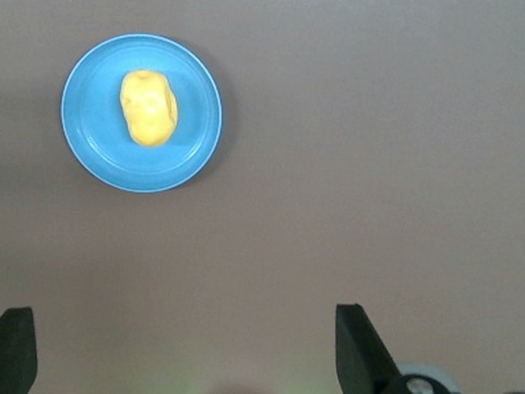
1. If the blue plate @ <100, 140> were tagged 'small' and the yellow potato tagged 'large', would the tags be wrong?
yes
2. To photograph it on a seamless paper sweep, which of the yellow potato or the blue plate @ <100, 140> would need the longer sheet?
the blue plate
